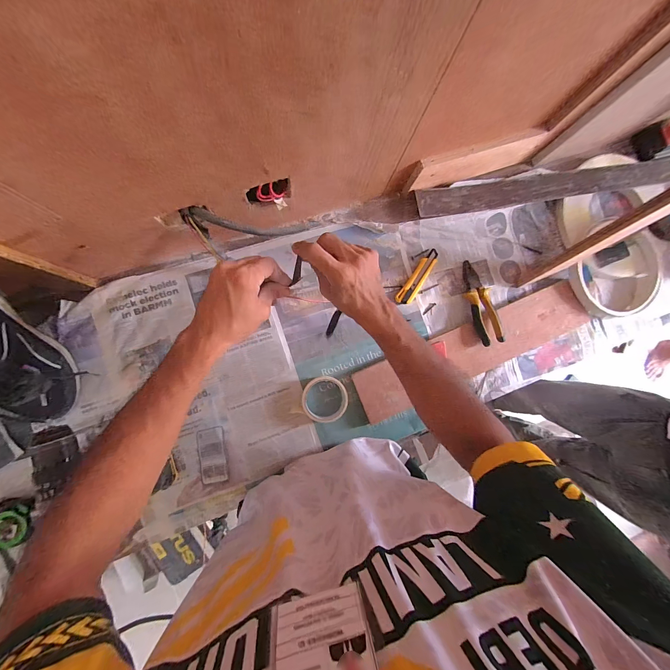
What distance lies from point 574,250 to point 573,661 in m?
0.565

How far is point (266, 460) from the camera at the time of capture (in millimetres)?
549

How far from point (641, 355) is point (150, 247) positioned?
2.307m

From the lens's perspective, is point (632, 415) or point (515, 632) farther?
point (632, 415)

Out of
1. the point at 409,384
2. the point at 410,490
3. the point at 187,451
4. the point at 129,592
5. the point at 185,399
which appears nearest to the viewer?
the point at 185,399

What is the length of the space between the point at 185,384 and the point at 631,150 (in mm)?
1101

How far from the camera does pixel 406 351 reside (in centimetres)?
38.1

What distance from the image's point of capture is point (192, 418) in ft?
1.801

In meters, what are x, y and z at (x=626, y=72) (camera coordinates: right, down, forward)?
(0.466, -0.419, 0.452)

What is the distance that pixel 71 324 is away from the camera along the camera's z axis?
53.2cm

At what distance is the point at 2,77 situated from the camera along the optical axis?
0.212 m

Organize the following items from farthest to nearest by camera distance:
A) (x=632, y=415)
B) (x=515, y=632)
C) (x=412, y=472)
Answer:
1. (x=632, y=415)
2. (x=412, y=472)
3. (x=515, y=632)

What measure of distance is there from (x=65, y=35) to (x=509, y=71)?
49.6 centimetres

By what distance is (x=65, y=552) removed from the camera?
9.39 inches

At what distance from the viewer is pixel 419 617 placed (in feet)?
0.572

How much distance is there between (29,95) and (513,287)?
0.791 meters

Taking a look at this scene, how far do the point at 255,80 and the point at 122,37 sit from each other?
0.108m

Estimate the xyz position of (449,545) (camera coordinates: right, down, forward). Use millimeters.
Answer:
(93, 170, 229)

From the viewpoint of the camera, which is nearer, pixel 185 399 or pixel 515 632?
pixel 515 632

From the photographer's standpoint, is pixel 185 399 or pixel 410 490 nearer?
pixel 185 399

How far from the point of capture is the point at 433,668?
0.149 m

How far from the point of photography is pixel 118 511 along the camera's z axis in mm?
273

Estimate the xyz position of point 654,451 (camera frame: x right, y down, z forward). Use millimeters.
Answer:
(727, 264, 644)
